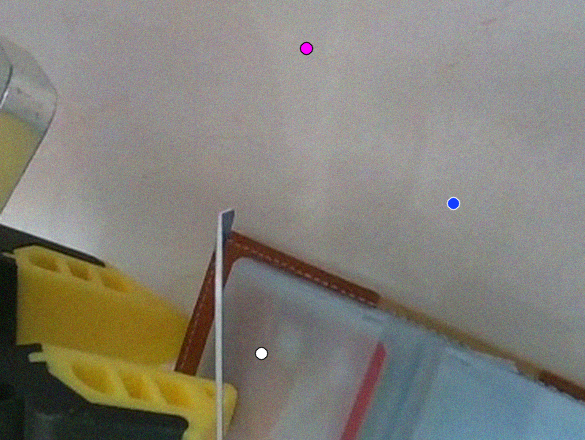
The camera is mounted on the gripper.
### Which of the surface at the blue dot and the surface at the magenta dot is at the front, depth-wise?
surface at the blue dot

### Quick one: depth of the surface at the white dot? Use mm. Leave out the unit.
185

